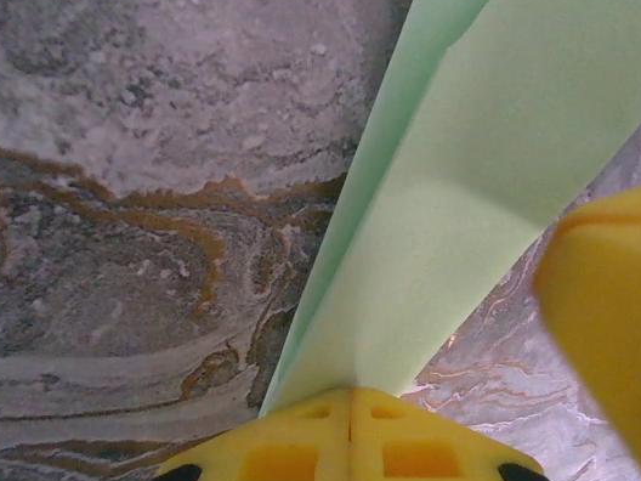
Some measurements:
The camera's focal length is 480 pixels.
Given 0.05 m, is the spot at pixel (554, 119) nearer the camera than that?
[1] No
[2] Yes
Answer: [1] No
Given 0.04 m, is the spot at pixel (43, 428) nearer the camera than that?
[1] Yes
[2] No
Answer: [2] No
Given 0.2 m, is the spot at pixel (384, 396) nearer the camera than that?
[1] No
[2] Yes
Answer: [2] Yes
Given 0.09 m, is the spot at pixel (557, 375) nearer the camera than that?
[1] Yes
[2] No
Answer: [2] No
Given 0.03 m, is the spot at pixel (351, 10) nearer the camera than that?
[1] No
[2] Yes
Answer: [1] No
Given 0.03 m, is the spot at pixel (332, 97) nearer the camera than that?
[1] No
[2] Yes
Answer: [1] No
